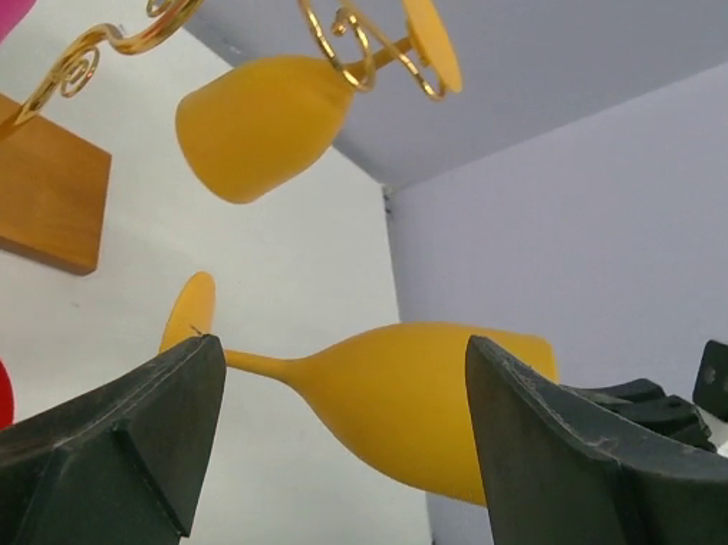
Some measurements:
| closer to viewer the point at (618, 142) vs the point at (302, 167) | point at (302, 167) |
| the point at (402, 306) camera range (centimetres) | 108.5 |
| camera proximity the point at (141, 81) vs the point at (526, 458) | point at (526, 458) |
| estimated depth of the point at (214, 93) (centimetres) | 35.3 |
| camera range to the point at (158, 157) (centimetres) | 59.9 |
